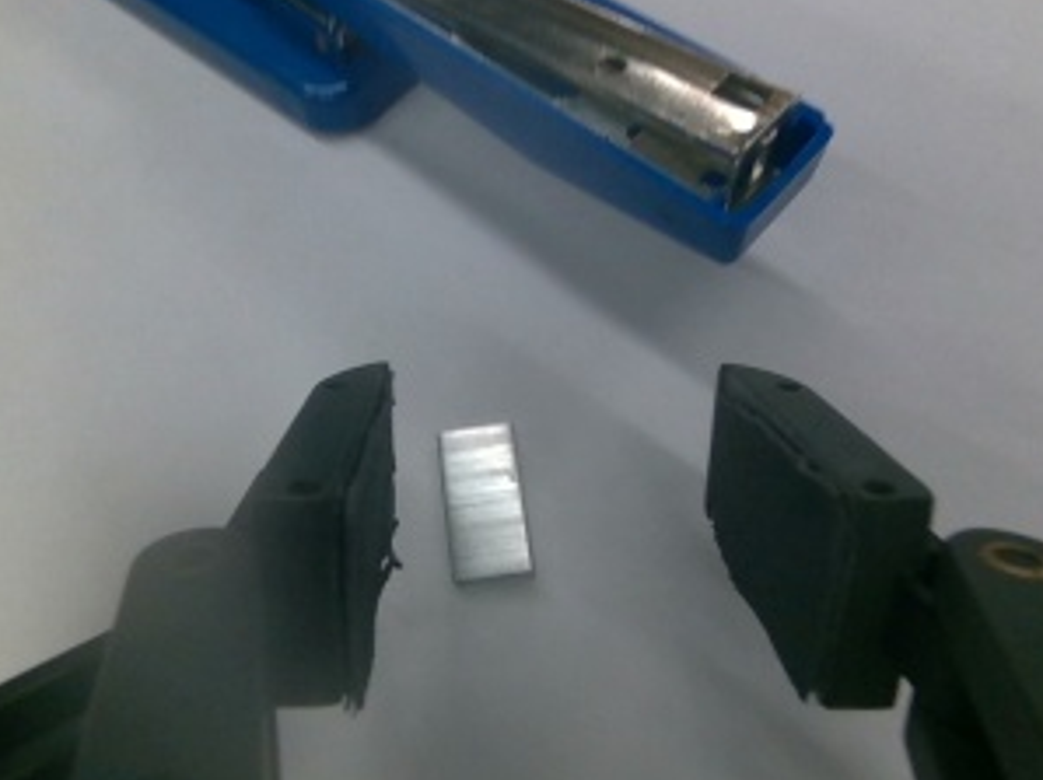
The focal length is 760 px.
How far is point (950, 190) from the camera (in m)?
0.141
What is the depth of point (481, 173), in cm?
15.3
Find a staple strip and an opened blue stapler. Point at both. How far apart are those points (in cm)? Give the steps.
Staple strip: at (484, 498), depth ≈ 12.2 cm
Opened blue stapler: at (568, 75), depth ≈ 11.5 cm
Difference across the image ≈ 6.7 cm
Depth difference = 12.2 - 11.5 = 0.7 cm
Straight-line distance = √(difference across the image² + depth difference²) = √(6.7² + 0.7²) = 6.7 cm
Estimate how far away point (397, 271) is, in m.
0.147
